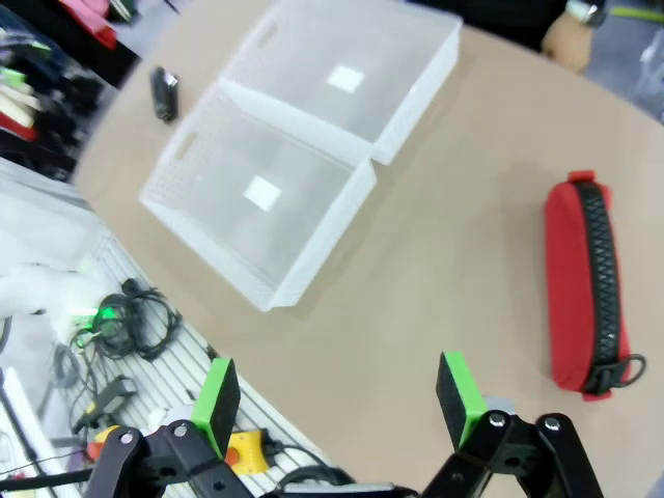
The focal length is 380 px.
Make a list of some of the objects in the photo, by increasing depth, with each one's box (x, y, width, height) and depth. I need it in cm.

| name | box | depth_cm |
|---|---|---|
| red pencil case | [545, 171, 100, 229] | 26.6 |
| white plastic basket | [221, 0, 241, 164] | 50.3 |
| white plastic basket | [140, 85, 236, 226] | 51.7 |

